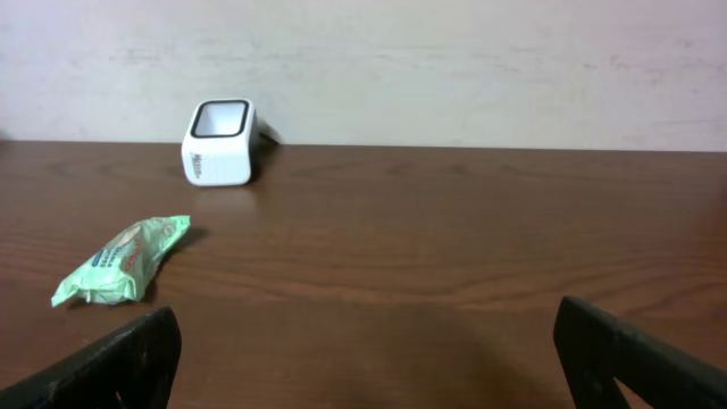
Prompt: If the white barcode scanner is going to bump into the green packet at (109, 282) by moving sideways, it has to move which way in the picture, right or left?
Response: left

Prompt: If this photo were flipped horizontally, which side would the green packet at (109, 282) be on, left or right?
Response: right

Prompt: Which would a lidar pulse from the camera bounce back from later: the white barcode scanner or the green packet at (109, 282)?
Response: the white barcode scanner

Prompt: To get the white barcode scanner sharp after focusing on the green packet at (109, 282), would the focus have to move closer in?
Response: no

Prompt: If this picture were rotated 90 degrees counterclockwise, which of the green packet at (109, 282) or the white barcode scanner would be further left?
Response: the white barcode scanner

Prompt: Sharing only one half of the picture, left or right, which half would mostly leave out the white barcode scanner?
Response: right

